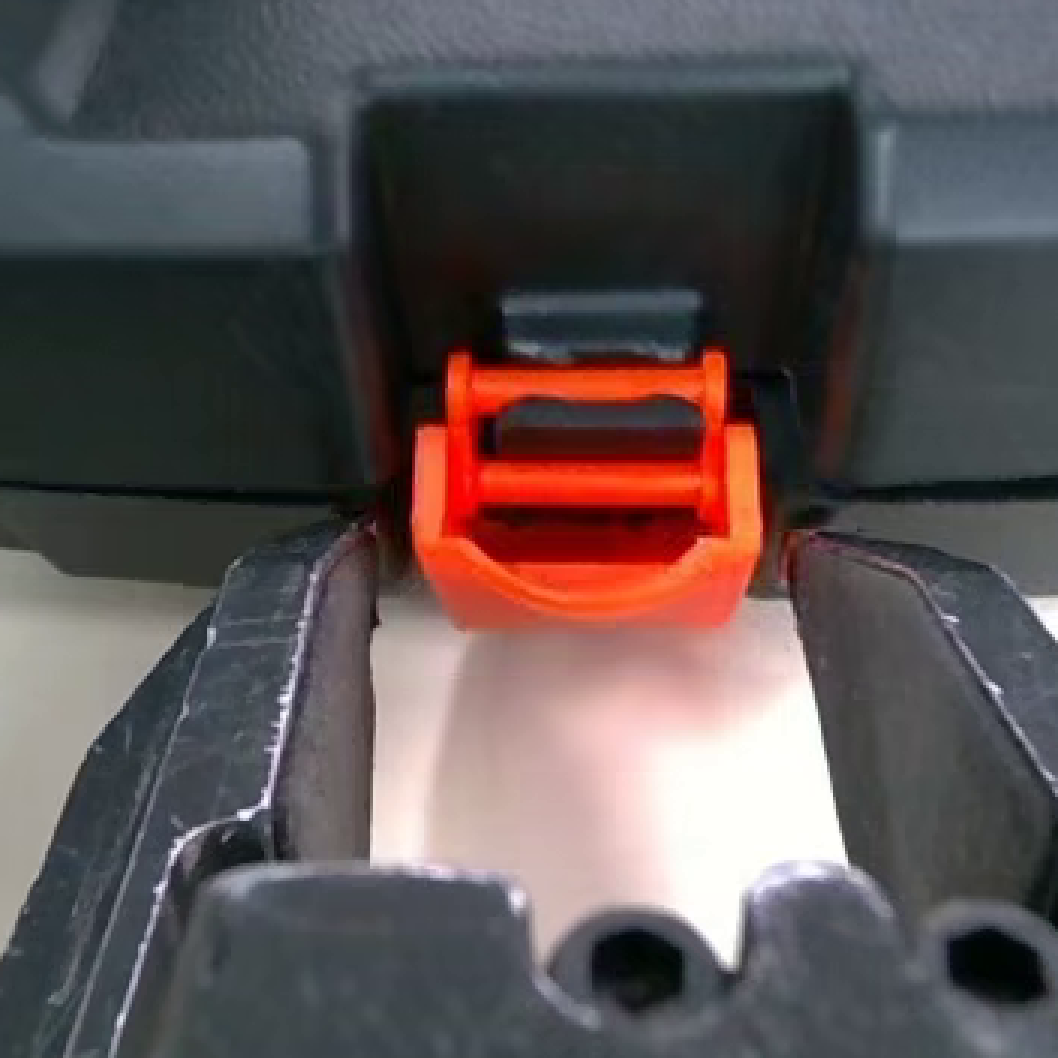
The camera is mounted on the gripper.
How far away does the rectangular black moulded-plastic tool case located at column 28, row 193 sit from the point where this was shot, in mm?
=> 81 mm from the camera.
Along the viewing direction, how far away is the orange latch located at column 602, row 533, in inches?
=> Close to 4.0 in.
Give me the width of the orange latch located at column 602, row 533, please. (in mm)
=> 27 mm
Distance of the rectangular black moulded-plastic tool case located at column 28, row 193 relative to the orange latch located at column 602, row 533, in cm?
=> I'd say 5.1 cm.
